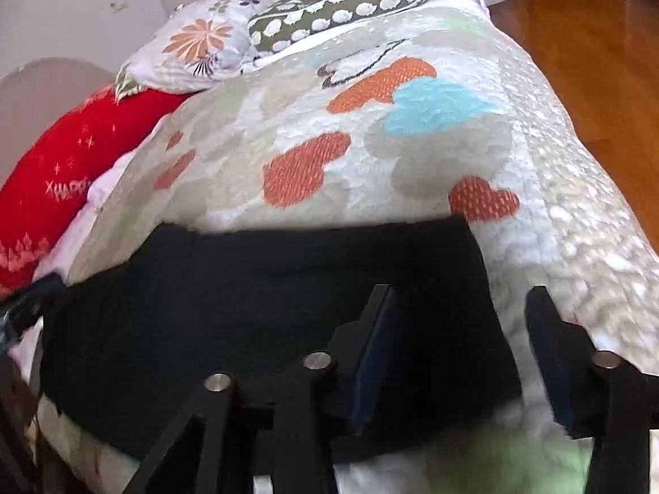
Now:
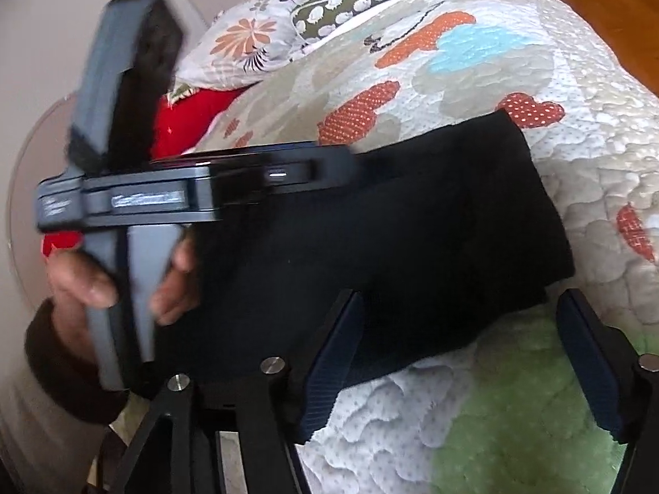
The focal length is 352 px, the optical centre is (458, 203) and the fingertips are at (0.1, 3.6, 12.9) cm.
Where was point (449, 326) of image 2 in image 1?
[403, 422]
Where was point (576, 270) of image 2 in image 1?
[522, 388]
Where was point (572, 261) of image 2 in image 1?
[518, 382]
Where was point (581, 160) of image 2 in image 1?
[533, 264]
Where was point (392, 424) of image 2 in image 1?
out of view
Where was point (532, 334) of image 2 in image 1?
[480, 444]
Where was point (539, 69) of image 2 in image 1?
[497, 145]
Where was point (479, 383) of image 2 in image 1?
[432, 485]
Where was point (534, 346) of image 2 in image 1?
[481, 459]
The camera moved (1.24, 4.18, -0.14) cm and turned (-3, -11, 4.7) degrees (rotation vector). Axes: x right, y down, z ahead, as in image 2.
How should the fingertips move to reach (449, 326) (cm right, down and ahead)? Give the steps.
Match in image 1: (403, 422)
Lens distortion: too large to triangulate
Estimated depth ~ 12.6 cm
Right of the camera ~ -0.3 cm
Down from the camera ~ 4.6 cm
From the fingertips = (right, down, depth) - fingertips = (-0.3, 4.6, 12.6) - (0.1, 3.6, 12.9) = (-0.4, 1.0, -0.3) cm
Between the fingers? yes
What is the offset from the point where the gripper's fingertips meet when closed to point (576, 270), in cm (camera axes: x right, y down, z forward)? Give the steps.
Match in image 1: (522, 388)
Lens distortion: too large to triangulate
Estimated depth ~ 13.1 cm
Right of the camera ~ 4.6 cm
Down from the camera ~ 2.6 cm
From the fingertips = (right, down, depth) - fingertips = (4.6, 2.6, 13.1) - (0.1, 3.6, 12.9) = (4.5, -1.0, 0.2) cm
Between the fingers? maybe
